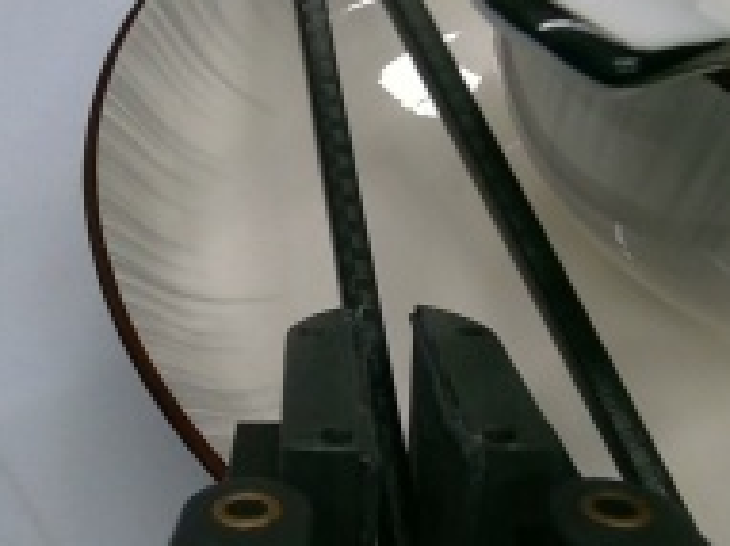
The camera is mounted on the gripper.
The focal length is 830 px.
> Pixel (353, 97) nearer to the lens than the plate at (215, 200)?
no
> Figure out whether pixel (288, 292) or pixel (636, 525) is nearer the camera.
pixel (636, 525)
> Pixel (269, 223) is how far from the camera?
5.9 inches
> In this picture, how far from the camera is pixel (135, 223)?
5.0 inches
